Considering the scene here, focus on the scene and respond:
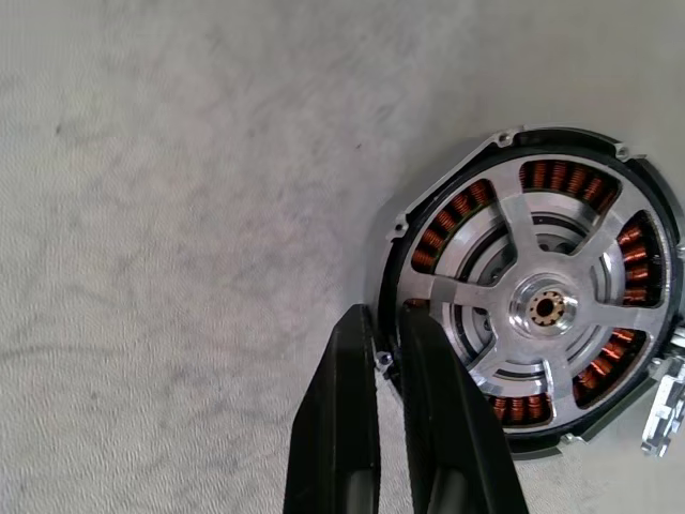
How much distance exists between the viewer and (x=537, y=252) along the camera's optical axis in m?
0.097

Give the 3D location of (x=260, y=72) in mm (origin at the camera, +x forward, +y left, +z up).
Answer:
(128, 23, 56)

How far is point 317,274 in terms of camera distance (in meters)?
0.130

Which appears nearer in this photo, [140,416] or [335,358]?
[335,358]

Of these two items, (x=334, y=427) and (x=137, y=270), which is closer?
(x=334, y=427)

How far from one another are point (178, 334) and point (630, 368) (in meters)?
0.119

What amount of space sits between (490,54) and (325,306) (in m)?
0.108

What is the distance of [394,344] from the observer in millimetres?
99

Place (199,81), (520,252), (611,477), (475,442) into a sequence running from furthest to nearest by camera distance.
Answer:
1. (611,477)
2. (199,81)
3. (520,252)
4. (475,442)

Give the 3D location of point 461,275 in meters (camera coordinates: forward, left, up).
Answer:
(0.101, -0.030, -0.005)

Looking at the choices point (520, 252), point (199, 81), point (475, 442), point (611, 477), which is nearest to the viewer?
point (475, 442)

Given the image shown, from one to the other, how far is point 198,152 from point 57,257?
47mm

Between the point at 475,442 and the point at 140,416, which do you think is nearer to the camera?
the point at 475,442

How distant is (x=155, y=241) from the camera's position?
0.381 ft

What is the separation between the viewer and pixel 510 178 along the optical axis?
9.5 cm

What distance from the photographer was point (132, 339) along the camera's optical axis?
11.5cm

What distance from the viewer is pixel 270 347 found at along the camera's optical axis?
0.405 feet

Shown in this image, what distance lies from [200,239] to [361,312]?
55 millimetres

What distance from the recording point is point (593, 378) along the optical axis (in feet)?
0.346

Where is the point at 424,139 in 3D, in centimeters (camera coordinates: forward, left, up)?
(14.6, -3.0, 4.0)

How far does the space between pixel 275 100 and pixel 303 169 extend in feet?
0.074

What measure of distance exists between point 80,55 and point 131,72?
13mm

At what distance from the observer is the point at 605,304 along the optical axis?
102 mm
